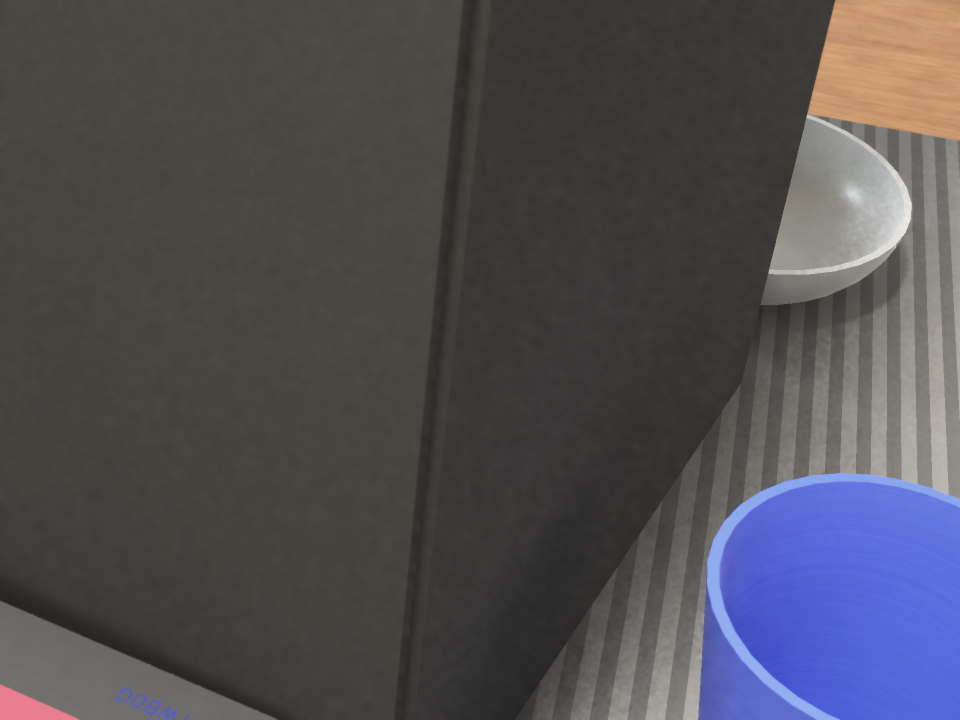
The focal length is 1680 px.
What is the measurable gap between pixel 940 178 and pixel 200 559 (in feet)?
1.560

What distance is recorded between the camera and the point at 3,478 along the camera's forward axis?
420 mm

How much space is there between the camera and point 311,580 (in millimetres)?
383

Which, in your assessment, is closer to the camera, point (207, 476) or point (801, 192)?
point (207, 476)

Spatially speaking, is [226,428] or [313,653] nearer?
[226,428]

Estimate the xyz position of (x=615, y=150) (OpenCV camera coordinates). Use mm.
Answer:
(31, -47, 379)

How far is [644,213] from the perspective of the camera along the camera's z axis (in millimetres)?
421

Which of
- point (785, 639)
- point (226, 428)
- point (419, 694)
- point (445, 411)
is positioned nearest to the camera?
point (445, 411)

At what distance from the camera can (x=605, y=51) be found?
1.139ft

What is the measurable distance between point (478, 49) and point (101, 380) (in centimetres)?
13.8

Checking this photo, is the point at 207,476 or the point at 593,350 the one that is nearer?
the point at 207,476

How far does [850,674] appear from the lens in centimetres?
46.9

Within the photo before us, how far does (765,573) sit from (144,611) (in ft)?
0.529

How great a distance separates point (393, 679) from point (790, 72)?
23.5 cm

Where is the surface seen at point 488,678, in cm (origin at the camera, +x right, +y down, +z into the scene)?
(0.2, 8.5, 44.8)

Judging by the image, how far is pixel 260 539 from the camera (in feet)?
1.260

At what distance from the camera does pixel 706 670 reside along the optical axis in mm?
413

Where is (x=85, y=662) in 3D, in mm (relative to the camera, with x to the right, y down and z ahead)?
(-99, 76, 422)

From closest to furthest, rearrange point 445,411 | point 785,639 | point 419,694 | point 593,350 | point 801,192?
1. point 445,411
2. point 419,694
3. point 593,350
4. point 785,639
5. point 801,192

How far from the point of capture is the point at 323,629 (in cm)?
39.0

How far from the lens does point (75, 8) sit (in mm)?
324

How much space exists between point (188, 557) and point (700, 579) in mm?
205

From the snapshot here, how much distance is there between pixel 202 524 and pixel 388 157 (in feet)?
0.403
